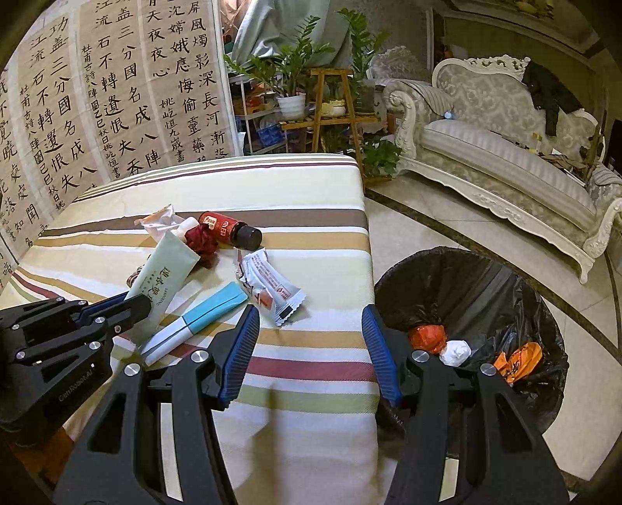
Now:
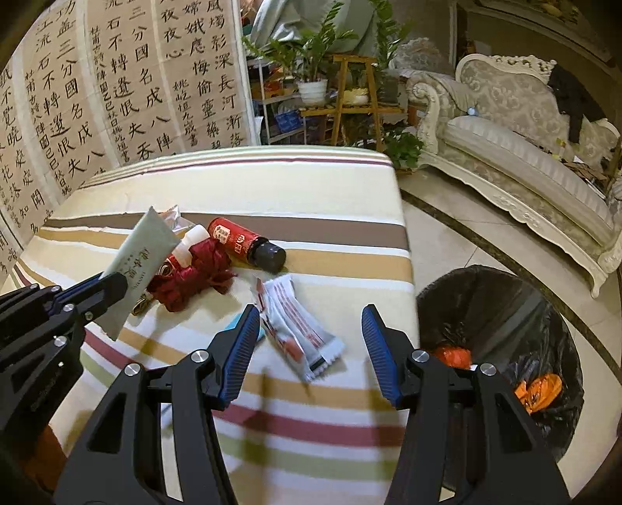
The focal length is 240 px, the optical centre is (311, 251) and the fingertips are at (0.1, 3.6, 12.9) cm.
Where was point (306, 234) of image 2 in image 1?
[280, 221]
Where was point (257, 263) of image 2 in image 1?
[238, 243]
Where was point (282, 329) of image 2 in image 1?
[257, 285]
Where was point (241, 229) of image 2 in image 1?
[225, 218]
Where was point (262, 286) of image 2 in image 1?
[242, 257]
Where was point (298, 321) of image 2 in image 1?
[270, 279]
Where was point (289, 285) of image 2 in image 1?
[263, 254]
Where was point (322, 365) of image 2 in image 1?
[289, 312]
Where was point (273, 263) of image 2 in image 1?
[252, 243]
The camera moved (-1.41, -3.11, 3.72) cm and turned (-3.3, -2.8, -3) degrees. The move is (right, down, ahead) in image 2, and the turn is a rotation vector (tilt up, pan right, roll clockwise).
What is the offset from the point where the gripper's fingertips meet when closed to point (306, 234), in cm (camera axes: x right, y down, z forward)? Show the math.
Match in image 1: (280, 221)
Lens distortion: small
With the camera's turn undone = (280, 221) rotated by (3.3, 2.8, 3) degrees = (294, 206)
Parallax in y = 206 - 234 = -28 px
Pixels from centre = 206 - 251 = -45 px
Depth = (focal length * move down - pixels from centre * move ahead) / parallax = (240 * (-3.11) - (-45) * 3.72) / (-28) = (-746.4 - (-167.4)) / (-28) = -579 / (-28) = 20.7 cm
Right of the camera = (x - centre x) * depth / focal length = (306 - 311) * 20.7 / 240 = -0.4 cm
Down from the camera = (y - centre y) * depth / focal length = (234 - 251) * 20.7 / 240 = -1.5 cm
From the fingertips = (right, down, depth) - fingertips = (-0.4, -1.5, 20.7) - (0.1, 3.6, 12.9) = (-0.5, -5.1, 7.8) cm
Between the fingers? no
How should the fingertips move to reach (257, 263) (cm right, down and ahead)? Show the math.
Match in image 1: (238, 243)
Lens distortion: small
With the camera's turn undone = (238, 243) rotated by (3.3, 2.8, 3) degrees = (251, 226)
Parallax in y = 226 - 263 = -37 px
Pixels from centre = 226 - 251 = -25 px
Depth = (focal length * move down - pixels from centre * move ahead) / parallax = (240 * (-3.11) - (-25) * 3.72) / (-37) = (-746.4 - (-93)) / (-37) = -653.4 / (-37) = 17.7 cm
Right of the camera = (x - centre x) * depth / focal length = (257 - 311) * 17.7 / 240 = -4.0 cm
Down from the camera = (y - centre y) * depth / focal length = (263 - 251) * 17.7 / 240 = 0.9 cm
From the fingertips = (right, down, depth) - fingertips = (-4.0, 0.9, 17.7) - (0.1, 3.6, 12.9) = (-4.1, -2.7, 4.8) cm
Between the fingers? no
